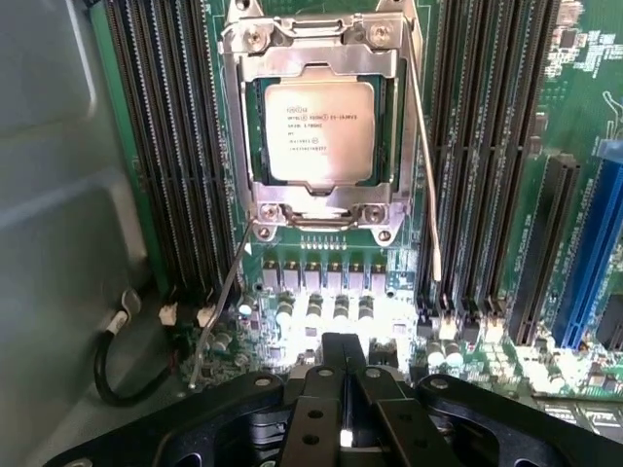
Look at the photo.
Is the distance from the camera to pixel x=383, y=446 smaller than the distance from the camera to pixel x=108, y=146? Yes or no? yes
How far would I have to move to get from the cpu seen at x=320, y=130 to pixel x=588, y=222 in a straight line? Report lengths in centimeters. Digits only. 11.9
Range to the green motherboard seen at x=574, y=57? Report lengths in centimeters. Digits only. 13.6
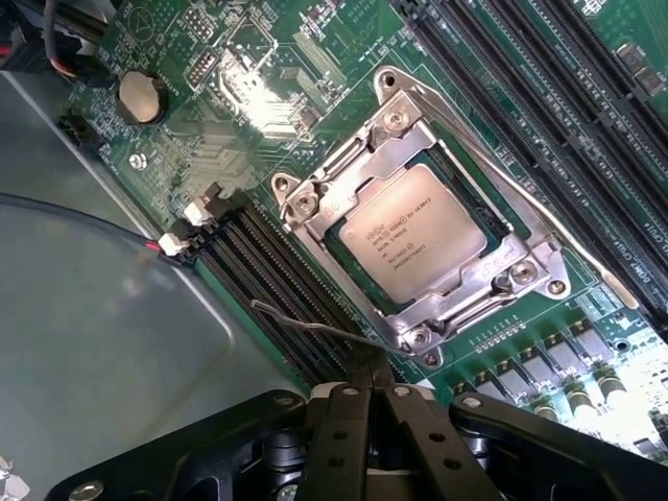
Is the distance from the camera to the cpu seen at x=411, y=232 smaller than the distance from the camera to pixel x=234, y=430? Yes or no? no
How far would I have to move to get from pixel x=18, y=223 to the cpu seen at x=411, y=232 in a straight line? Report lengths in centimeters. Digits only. 14.2
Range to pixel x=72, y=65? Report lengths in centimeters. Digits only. 15.7
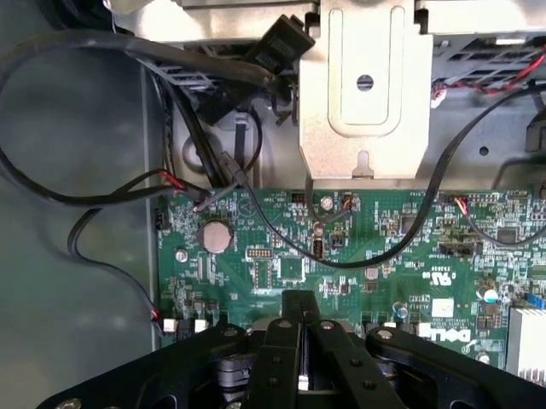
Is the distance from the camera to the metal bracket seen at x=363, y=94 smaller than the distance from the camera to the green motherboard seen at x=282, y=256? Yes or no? yes
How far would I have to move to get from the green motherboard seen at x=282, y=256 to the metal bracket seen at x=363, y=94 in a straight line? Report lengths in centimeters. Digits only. 12.2
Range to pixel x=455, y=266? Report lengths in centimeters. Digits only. 21.0
